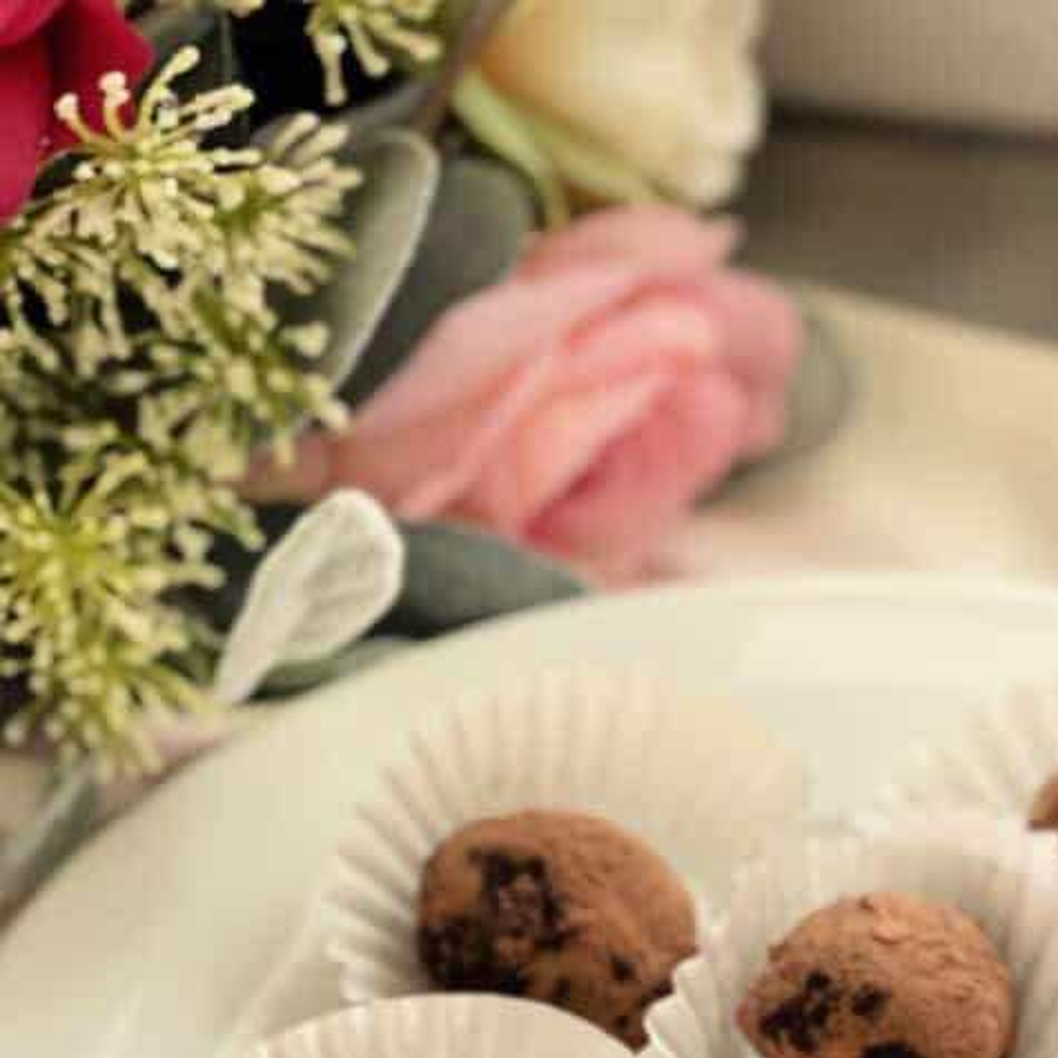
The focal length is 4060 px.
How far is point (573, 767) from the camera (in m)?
0.468
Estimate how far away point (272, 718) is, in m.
0.473
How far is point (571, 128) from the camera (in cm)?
54.0
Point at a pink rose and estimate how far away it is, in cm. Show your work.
Location: (578, 390)
Edge pixels: (301, 493), (791, 306)
Apparent span = √((791 − 301)² + (493 − 306)²) = 524 px
Actual span ≈ 6.7 cm
Distance = focal length × actual span ÷ apparent span = 4060 × 6.7 ÷ 524 = 51.9 cm
